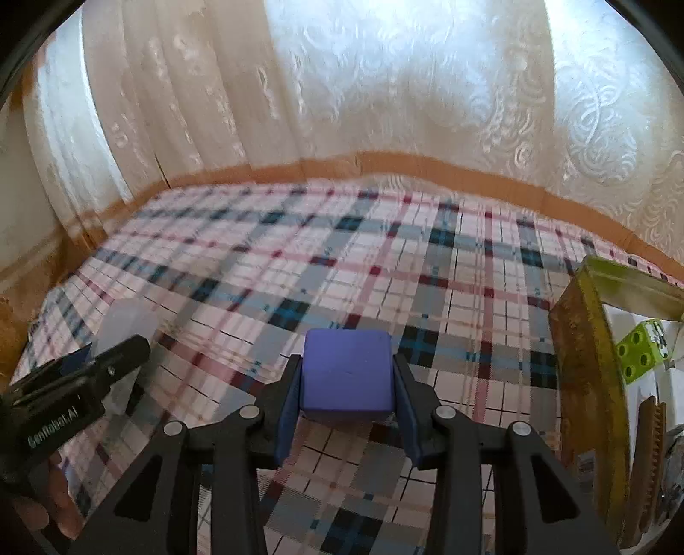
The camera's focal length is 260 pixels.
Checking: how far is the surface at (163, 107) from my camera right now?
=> approx. 25.5 cm
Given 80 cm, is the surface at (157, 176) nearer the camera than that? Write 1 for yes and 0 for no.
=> 1
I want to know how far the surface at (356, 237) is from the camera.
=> approx. 21.9 cm
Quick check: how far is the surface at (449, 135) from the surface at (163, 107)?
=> approx. 41.1 cm
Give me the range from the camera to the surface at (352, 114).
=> approx. 23.7 cm
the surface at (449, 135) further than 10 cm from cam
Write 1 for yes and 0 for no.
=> 1
